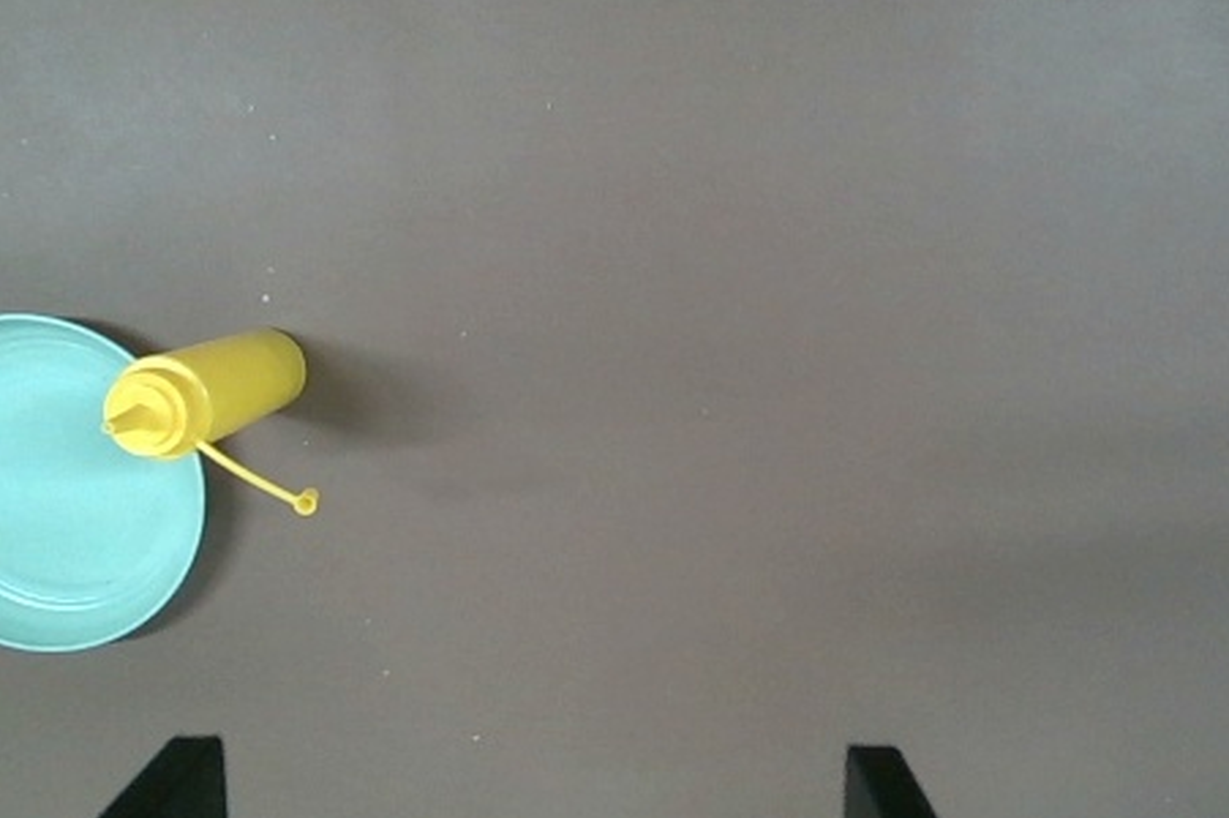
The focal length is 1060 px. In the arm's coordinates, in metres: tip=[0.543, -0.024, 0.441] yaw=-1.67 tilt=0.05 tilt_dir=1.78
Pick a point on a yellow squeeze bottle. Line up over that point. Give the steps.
Yellow squeeze bottle: at (175, 404)
Where the gripper would land: (623, 386)
Offset right in the image ≈ -0.193 m
Offset up in the image ≈ 0.013 m
Image right, in the arm's axes = (cos(yaw), sin(yaw)) = (cos(-1.67), sin(-1.67)) = (-0.099, -0.995)
Image up, in the arm's axes = (-sin(yaw), cos(yaw)) = (0.995, -0.099)
Move = offset right × image right + offset up × image up = -0.193 × (-0.099, -0.995) + 0.013 × (0.995, -0.099) = (0.032, 0.191) m
New position = tip + move = (0.543, -0.024) + (0.032, 0.191) = (0.575, 0.167) m
Distance to move = √(0.032² + 0.191²) = 0.194 m
Lined up before the move (within 0.02 m)? 0.194 ≥ 0.02, so no
